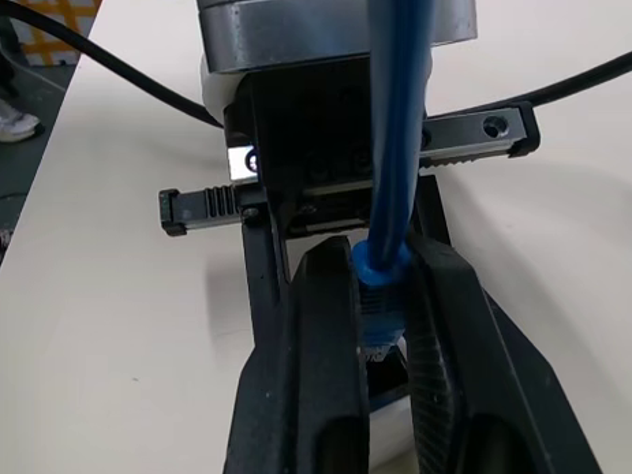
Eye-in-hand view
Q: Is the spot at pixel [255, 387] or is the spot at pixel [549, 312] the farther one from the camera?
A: spot at pixel [549, 312]
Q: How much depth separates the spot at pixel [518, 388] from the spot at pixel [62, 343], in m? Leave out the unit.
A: 0.113
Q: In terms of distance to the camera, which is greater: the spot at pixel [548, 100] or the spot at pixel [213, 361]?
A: spot at pixel [548, 100]
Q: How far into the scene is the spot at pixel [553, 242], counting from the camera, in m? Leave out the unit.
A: 0.193
